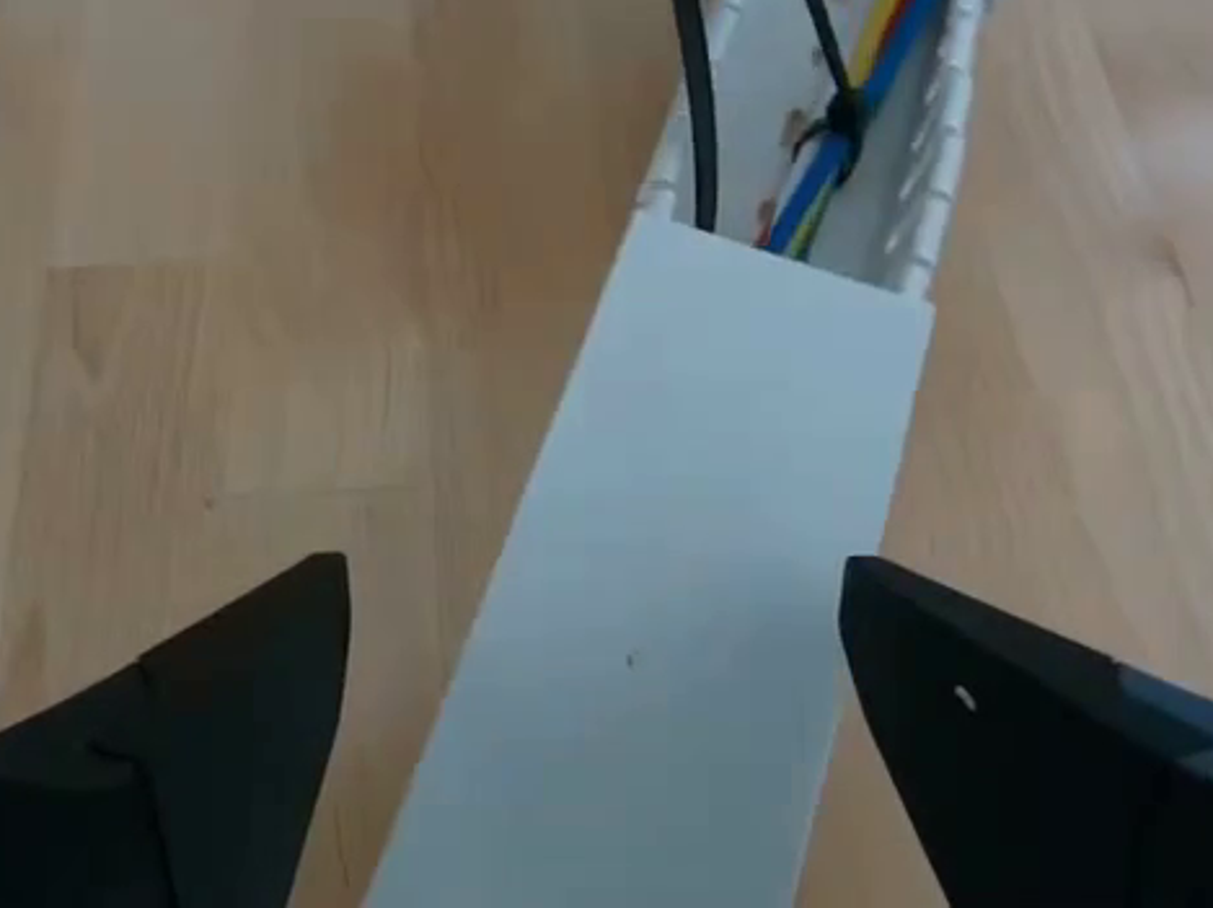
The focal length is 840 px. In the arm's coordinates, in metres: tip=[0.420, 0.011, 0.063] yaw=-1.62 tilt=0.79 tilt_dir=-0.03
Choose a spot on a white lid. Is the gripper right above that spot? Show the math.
White lid: pixel (681, 572)
Where the gripper would land: (586, 592)
Error right in the image ≈ 0.013 m
Error up in the image ≈ 0.003 m
Image right, in the arm's axes = (cos(yaw), sin(yaw)) = (cos(-1.62), sin(-1.62)) = (-0.049, -0.999)
Image up, in the arm's axes = (-sin(yaw), cos(yaw)) = (0.999, -0.049)
Move = error right × image right + error up × image up = 0.013 × (-0.049, -0.999) + 0.003 × (0.999, -0.049) = (0.002, -0.013) m
New position = tip + move = (0.420, 0.011) + (0.002, -0.013) = (0.422, -0.002) m
Length of the move = √(0.002² + (-0.013)²) = 0.013 m
Lined up (within 0.02 m)? 0.013 < 0.02, so yes
